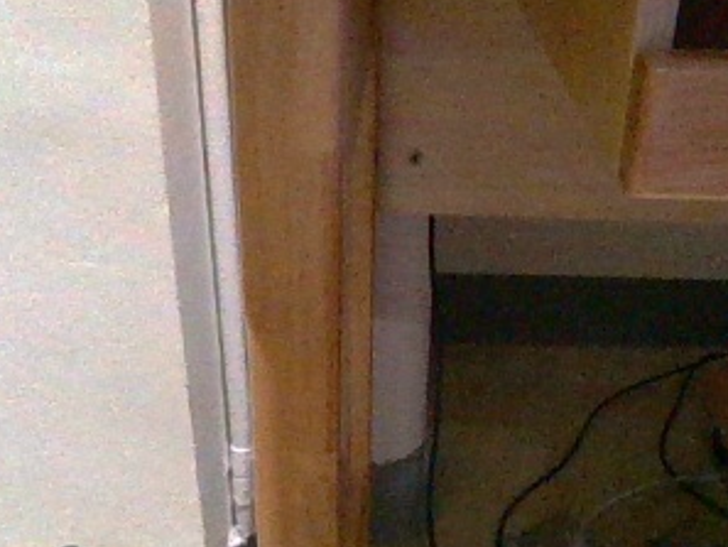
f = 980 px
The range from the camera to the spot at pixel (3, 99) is 65.6 cm.
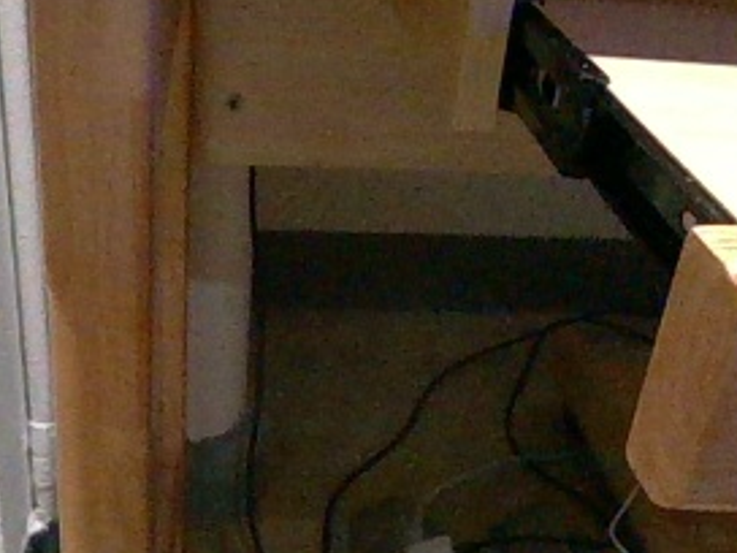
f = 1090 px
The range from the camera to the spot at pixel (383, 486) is 121.0 cm.
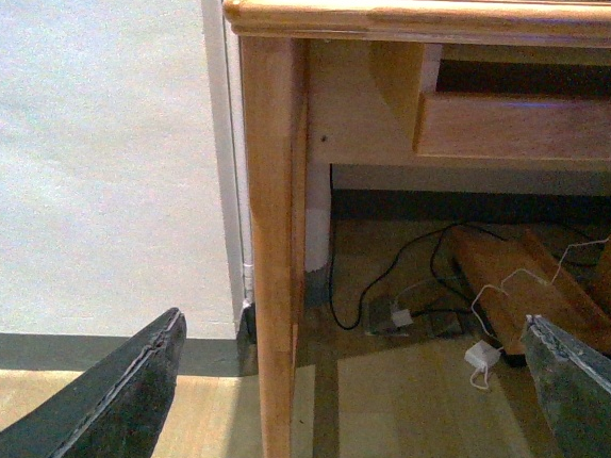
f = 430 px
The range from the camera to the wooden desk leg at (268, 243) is 39.8 cm.
